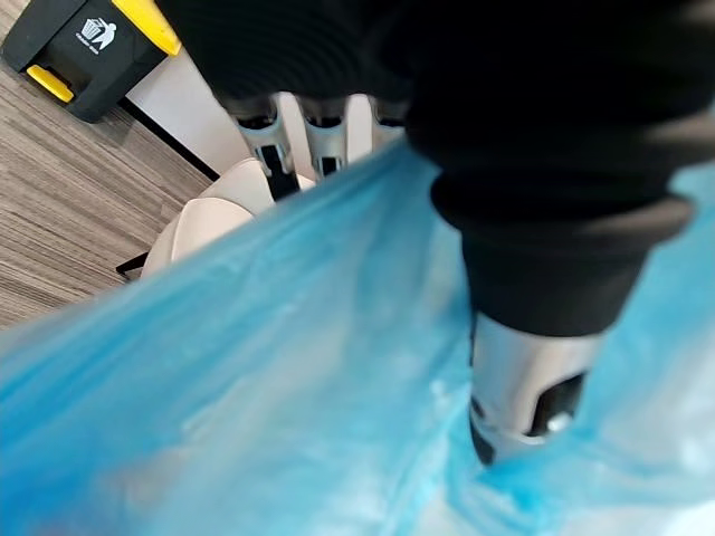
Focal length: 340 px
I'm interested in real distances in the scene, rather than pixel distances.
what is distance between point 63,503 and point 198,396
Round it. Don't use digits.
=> four centimetres
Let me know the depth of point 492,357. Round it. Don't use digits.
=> seven centimetres
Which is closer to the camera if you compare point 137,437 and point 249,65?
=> point 249,65
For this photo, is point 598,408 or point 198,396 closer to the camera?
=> point 198,396
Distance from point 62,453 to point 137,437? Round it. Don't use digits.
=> two centimetres
